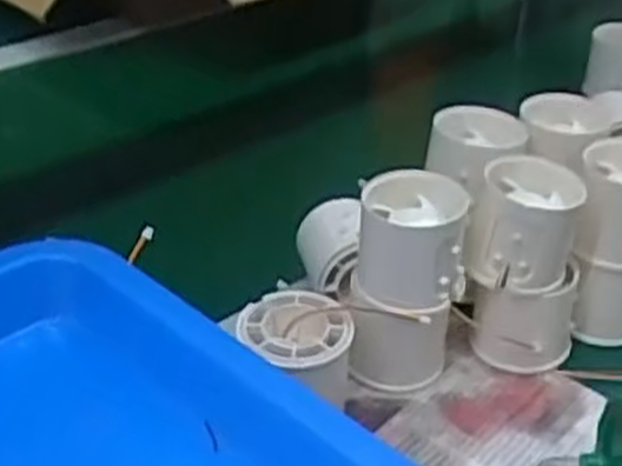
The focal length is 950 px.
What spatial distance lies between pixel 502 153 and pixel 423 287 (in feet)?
0.296

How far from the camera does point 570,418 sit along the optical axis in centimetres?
47.1

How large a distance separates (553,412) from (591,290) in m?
0.078

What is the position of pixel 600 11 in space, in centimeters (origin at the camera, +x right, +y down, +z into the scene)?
(36.3, -27.9, 118.0)

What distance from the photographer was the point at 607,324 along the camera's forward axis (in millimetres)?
531

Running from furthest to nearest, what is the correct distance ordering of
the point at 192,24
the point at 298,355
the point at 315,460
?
the point at 192,24 > the point at 298,355 > the point at 315,460

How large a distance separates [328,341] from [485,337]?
3.77 inches

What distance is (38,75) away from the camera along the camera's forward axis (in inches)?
36.10

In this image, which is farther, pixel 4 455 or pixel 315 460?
pixel 4 455

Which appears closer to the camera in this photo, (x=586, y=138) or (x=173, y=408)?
(x=173, y=408)

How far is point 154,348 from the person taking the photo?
0.387 meters

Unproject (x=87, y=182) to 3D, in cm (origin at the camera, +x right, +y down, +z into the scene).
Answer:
(-23.8, -5.3, 101.3)

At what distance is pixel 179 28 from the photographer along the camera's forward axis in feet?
2.938

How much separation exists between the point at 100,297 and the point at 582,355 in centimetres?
27.7

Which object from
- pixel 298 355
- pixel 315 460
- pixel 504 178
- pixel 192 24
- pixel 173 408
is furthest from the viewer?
pixel 192 24

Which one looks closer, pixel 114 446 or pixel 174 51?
pixel 114 446

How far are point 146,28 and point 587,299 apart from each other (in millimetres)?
532

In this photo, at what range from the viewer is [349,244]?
19.83 inches

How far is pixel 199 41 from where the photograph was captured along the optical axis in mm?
908

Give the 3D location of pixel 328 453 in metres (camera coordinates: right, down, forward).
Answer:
(0.006, 0.078, 0.335)

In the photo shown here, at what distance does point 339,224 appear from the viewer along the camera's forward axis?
20.60 inches

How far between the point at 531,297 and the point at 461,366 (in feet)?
0.191

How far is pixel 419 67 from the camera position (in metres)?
0.988
